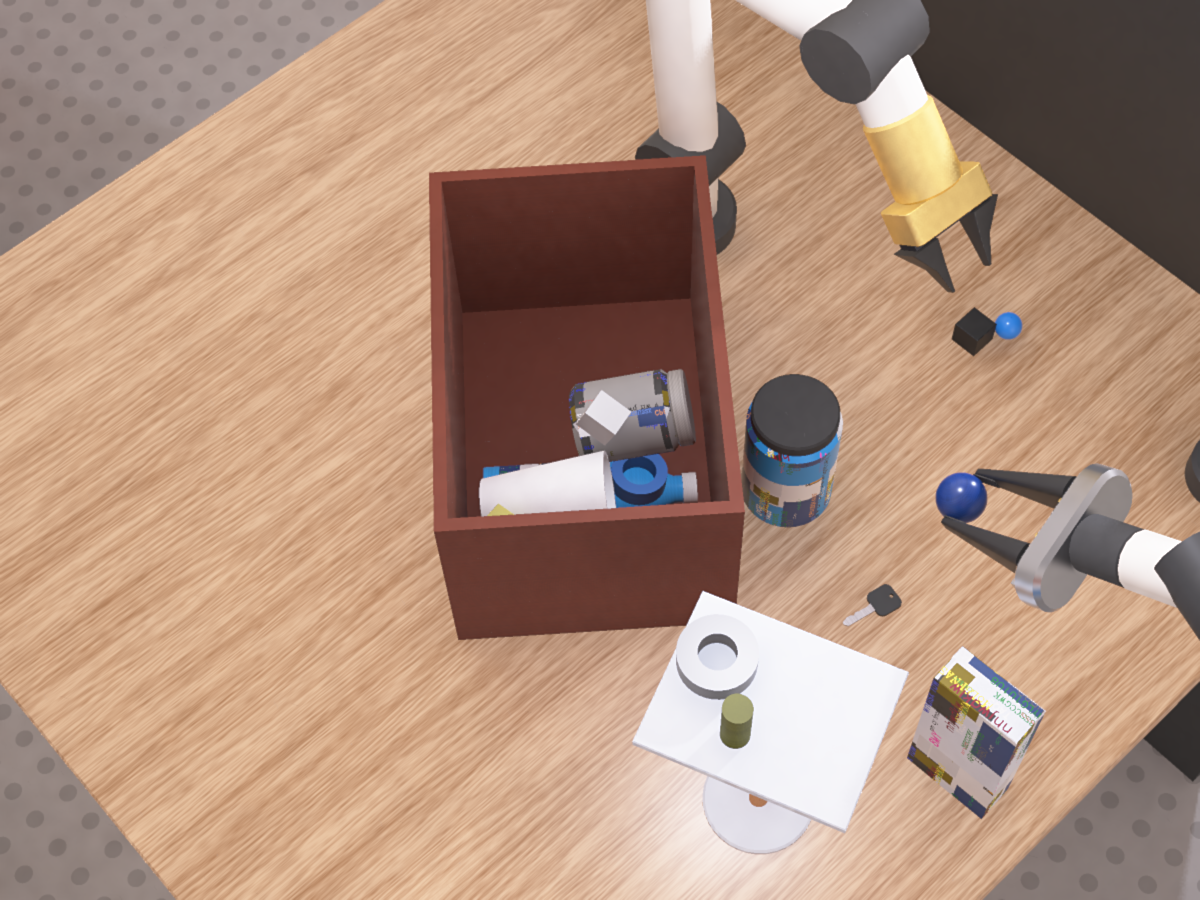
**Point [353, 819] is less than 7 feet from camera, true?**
yes

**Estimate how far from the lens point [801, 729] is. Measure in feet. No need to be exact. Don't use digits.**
five feet

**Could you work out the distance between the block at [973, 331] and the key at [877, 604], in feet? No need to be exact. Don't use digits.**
one foot

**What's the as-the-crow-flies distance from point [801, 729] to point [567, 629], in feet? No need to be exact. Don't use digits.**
one foot

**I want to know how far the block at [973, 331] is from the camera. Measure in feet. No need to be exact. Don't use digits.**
six feet

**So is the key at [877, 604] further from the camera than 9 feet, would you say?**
no

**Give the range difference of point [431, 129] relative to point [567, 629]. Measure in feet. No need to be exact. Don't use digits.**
one foot

